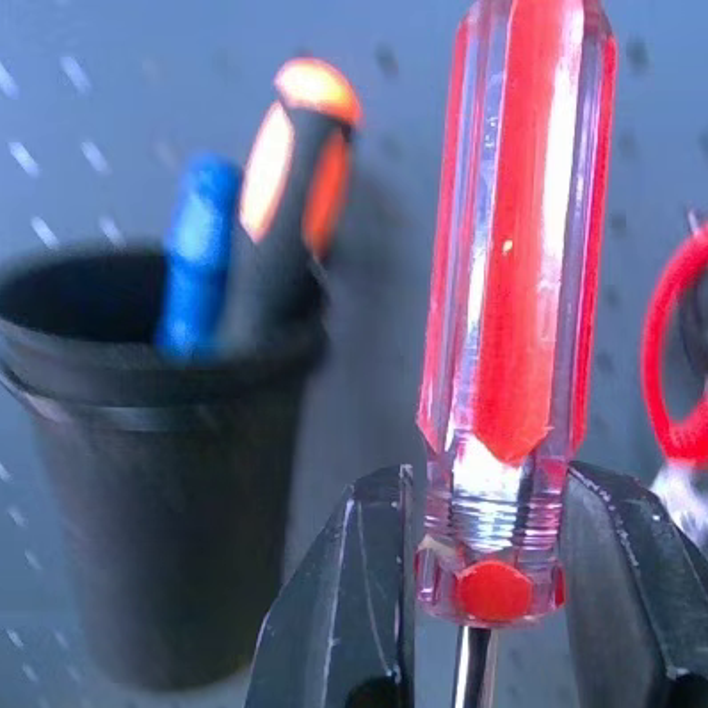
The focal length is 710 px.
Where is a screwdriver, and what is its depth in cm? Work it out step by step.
Position in the image: (504, 390)
Opposite edges: (421, 390), (584, 404)
Span in pixels = sqrt((584 - 421)**2 + (404 - 390)**2) = 164 px
Physical span ~ 2.4 cm
Distance = focal length * physical span / span in pixels = 710 * 2.4 / 164 = 10.4 cm
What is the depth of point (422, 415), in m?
0.106
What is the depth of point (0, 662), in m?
0.353
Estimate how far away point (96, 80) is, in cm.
21.5
